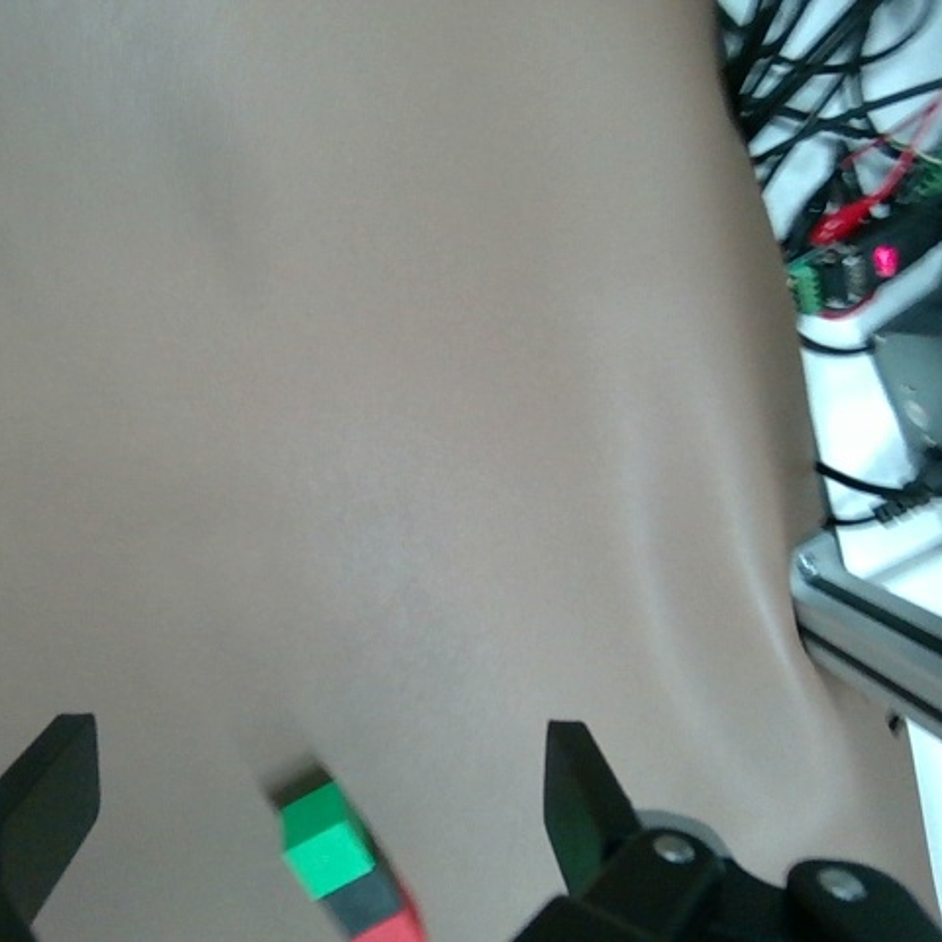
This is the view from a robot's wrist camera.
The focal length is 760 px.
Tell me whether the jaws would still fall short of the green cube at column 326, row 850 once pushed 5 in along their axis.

yes

